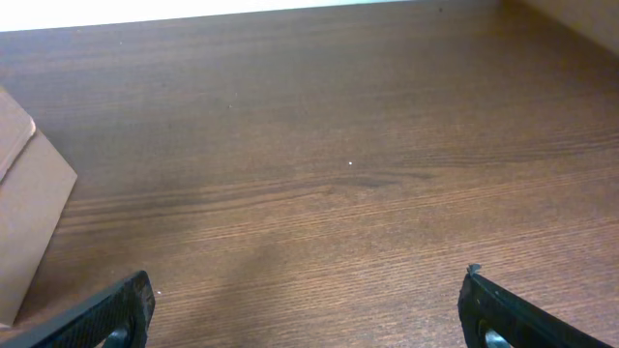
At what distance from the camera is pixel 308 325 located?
206 millimetres

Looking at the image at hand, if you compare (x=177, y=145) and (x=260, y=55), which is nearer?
(x=177, y=145)

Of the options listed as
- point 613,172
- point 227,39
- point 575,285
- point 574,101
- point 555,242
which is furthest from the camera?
point 227,39

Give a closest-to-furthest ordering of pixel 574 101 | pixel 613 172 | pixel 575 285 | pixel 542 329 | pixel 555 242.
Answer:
pixel 542 329 < pixel 575 285 < pixel 555 242 < pixel 613 172 < pixel 574 101

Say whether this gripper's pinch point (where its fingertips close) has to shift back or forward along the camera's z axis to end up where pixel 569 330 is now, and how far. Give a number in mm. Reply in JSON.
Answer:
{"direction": "back", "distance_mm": 32}

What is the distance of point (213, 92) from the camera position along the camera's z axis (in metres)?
0.385

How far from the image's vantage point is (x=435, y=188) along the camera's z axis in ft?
0.937

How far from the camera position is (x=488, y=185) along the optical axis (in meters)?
0.288

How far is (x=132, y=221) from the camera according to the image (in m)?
0.260

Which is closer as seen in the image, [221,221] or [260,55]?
[221,221]

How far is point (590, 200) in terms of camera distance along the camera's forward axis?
0.910 ft

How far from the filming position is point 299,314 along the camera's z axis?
211mm

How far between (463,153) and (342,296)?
0.196 m

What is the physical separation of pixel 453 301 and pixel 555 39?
50.0 centimetres

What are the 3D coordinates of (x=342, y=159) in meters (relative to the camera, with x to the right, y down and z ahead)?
(0.036, -0.014, 0.310)

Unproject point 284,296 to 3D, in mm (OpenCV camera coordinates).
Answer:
(-15, 86, 219)

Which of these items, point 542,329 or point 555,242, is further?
point 555,242

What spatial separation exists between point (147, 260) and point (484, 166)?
31.0 cm

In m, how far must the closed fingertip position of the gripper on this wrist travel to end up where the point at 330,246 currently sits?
0.153

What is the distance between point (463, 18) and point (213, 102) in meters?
0.458

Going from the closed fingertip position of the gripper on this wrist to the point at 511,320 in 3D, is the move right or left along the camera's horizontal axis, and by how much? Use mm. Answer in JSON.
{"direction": "right", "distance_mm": 47}

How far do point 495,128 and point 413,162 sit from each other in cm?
11.8

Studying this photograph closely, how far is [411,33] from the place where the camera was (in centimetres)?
49.9

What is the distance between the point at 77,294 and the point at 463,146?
0.358 meters

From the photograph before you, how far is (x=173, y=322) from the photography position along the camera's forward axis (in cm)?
20.7

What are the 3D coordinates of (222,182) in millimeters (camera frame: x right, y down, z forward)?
(-77, 9, 289)

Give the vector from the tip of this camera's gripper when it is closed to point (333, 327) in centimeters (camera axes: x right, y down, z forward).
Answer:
(1.8, 6.7, 11.1)
